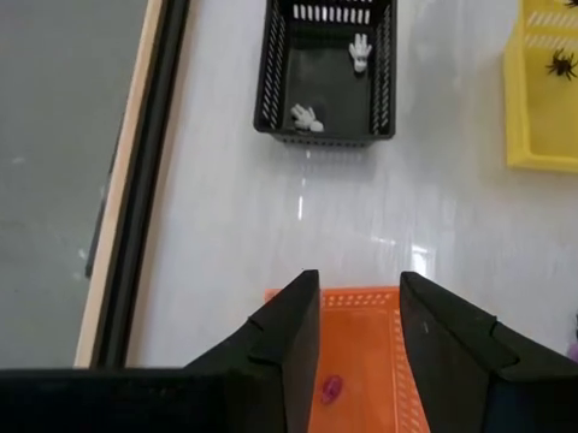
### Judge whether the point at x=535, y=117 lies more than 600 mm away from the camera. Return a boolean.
false

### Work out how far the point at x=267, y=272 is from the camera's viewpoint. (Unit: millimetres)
342 mm

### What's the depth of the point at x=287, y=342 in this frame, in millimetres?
67 mm

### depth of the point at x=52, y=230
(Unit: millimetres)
1280 mm

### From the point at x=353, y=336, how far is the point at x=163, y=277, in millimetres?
171 mm

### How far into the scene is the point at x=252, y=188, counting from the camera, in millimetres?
360 mm

